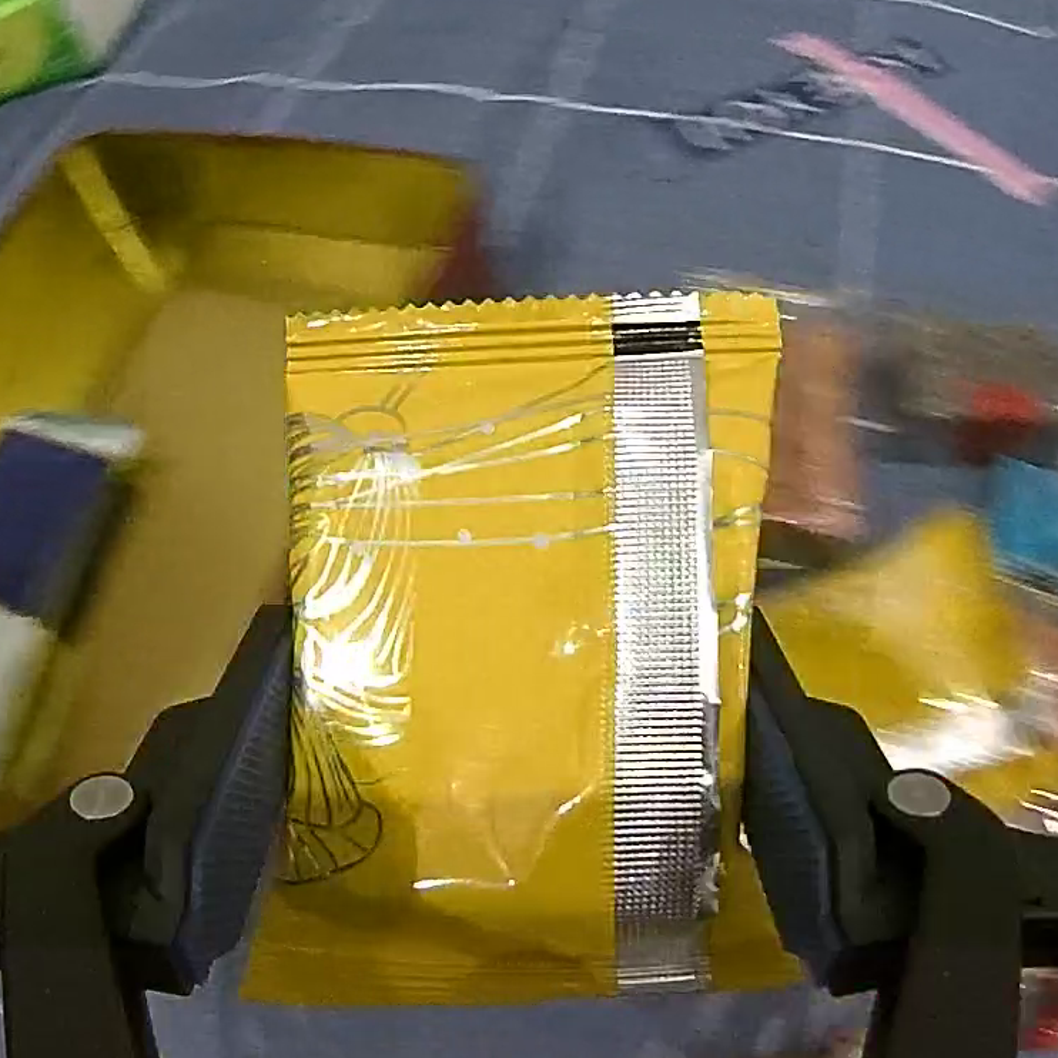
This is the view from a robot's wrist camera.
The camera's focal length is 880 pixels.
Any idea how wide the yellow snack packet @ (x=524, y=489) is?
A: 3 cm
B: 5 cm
B
